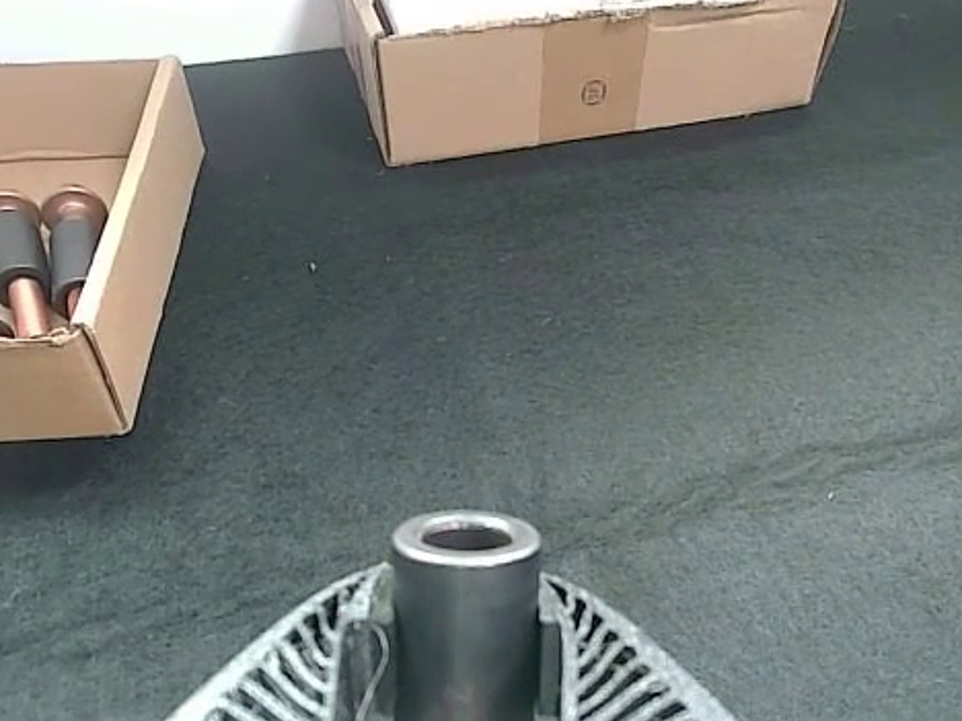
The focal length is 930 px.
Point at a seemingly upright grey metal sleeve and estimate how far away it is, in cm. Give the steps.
Position in the image: (465, 678)
Endpoints: (397, 666), (537, 666)
Size in the image = 537 − 397 = 140 px
True size ≈ 1.8 cm
Depth = focal length × true size ÷ size in the image = 930 × 1.8 ÷ 140 = 12.0 cm
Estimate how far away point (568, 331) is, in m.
0.298
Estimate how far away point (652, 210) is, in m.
0.341
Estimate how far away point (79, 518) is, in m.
0.255
